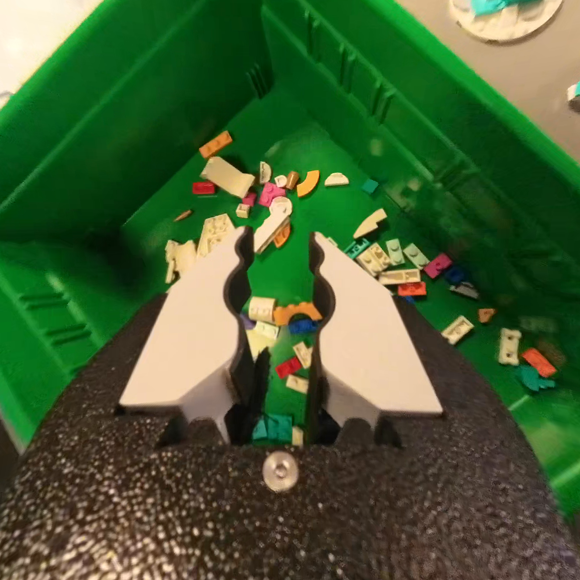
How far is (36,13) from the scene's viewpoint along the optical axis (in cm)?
21.4

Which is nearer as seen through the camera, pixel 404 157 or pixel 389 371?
pixel 389 371

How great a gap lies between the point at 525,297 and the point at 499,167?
7.9 centimetres

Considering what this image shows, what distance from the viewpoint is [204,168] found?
204 millimetres

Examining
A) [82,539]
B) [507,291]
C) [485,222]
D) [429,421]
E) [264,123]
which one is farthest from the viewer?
[264,123]

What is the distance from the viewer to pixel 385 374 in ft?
0.239

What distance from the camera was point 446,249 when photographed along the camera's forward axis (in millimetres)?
181

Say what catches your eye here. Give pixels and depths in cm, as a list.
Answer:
- orange arch (292, 310): 19.6 cm
- pink plate (270, 194): 19.8 cm
- green bin (138, 71): 13.4 cm
- white round plate (502, 26): 17.7 cm

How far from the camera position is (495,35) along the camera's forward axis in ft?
0.587

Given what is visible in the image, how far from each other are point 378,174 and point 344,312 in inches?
4.98

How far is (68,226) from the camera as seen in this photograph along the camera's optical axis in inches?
7.20

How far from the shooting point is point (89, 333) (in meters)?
0.169

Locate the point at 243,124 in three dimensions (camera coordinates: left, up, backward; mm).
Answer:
(34, 119, -202)

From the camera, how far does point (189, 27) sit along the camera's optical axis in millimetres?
133

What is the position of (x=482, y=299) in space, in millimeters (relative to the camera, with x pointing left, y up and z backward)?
(-118, -5, -190)

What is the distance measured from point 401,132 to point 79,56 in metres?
0.146

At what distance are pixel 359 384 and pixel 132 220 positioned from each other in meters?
0.211

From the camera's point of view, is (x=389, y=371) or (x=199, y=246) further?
(x=199, y=246)
